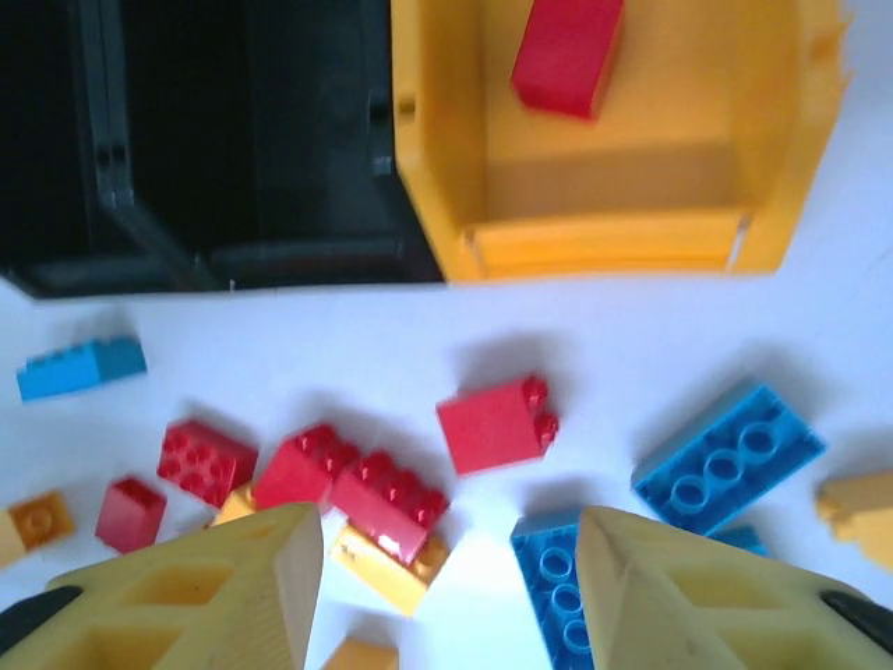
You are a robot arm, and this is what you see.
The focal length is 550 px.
Along its longest axis, the blue plate measures 6.3 cm.
Looking through the camera, the yellow bin is about 19.4 cm away.
From the viewpoint of this photo, the blue plate is 20.5 cm away.
For the red brick, the width is 3.2 cm.
